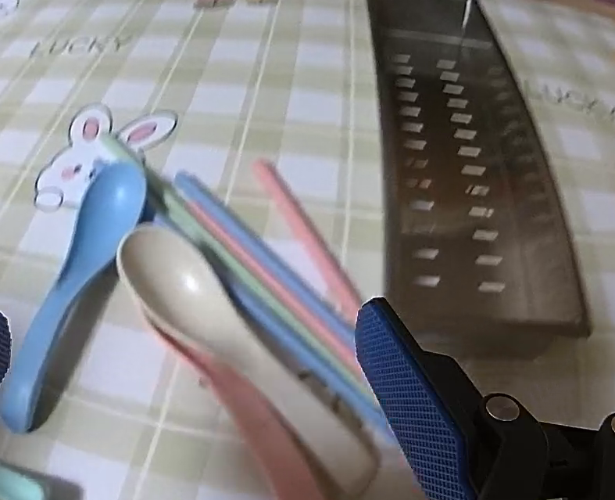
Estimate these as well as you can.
distance from camera to pixel 159,422? I need it in cm.
Answer:
19 centimetres.
distance from camera to the blue spoon at 77,285? I need it in cm.
Answer:
20 centimetres.
distance from camera to the beige spoon at 226,332? I need it in cm.
Answer:
20 centimetres.
distance from camera to the perforated metal tray at 468,168? I need it in cm.
Answer:
28 centimetres.
distance from camera to the pink spoon at 265,442? I need it in cm.
Answer:
17 centimetres.
distance from camera to pixel 405,495? I need it in cm.
Answer:
18 centimetres.
